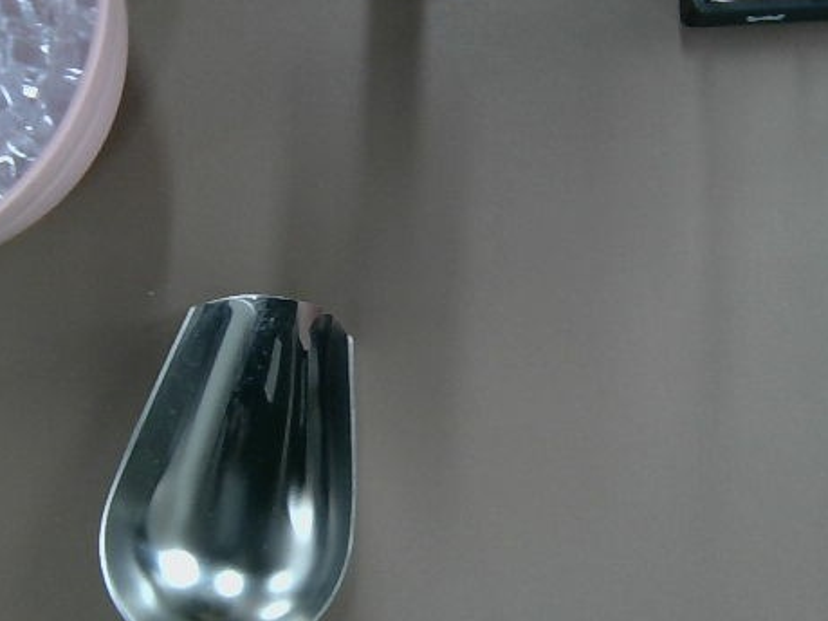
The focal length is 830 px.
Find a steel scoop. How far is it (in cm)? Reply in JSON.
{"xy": [226, 529], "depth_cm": 31.8}
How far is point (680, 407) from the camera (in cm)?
35.4
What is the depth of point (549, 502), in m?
0.353
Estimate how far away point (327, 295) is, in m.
0.361
